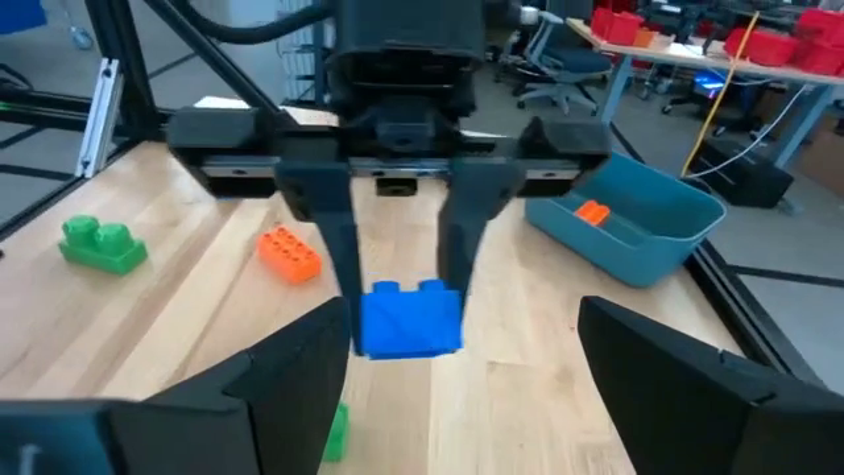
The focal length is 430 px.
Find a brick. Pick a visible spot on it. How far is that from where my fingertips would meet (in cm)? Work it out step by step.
Where the fingertips would meet: at (465, 313), depth ≈ 10.9 cm
Brick: at (410, 321), depth ≈ 15.0 cm
Ahead = object depth - fingertip depth = 15.0 - 10.9 = 4.1 cm
Right of the fingertips ≈ -1.5 cm
Down from the fingertips ≈ 1.0 cm
Total distance = √(ahead² + right² + down²) = √(4.1² + (-1.5)² + 1.0²) = 4.5 cm
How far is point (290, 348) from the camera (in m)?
0.075
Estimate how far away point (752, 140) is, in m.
2.938
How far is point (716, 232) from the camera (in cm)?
223.4
